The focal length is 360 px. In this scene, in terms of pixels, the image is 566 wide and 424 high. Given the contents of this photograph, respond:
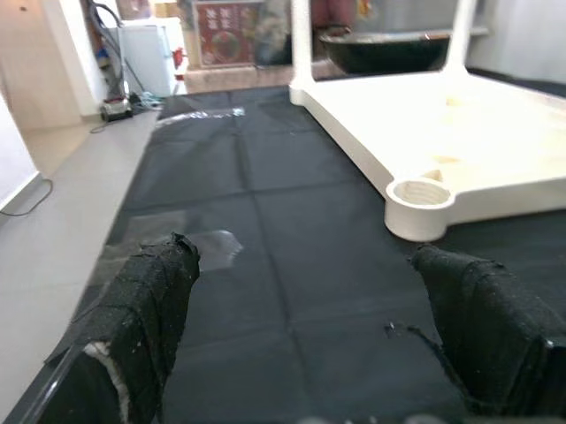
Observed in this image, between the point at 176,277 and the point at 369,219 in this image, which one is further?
the point at 369,219

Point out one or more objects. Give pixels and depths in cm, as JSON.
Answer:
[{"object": "socket", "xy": [419, 192], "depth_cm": 31.8}]

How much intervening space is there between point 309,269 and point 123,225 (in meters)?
0.20

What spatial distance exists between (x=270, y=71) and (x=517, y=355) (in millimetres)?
1208

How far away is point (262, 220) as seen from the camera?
35.3 centimetres

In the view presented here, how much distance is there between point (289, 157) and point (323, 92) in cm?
27.2

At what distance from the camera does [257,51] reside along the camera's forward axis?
1.14 metres

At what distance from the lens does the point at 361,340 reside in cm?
22.0

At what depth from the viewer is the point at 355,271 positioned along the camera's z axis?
27.8 cm

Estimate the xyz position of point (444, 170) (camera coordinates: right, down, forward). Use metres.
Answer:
(0.152, -0.039, 0.340)

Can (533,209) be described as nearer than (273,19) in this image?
Yes

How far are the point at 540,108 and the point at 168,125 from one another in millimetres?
605

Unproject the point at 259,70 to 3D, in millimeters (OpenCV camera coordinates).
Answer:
(-80, -457, 1163)

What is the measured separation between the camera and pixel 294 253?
0.994 feet

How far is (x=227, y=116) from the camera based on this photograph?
67.0 cm

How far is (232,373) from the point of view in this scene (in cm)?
20.8

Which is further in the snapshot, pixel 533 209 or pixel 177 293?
pixel 533 209

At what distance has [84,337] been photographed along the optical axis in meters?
0.06
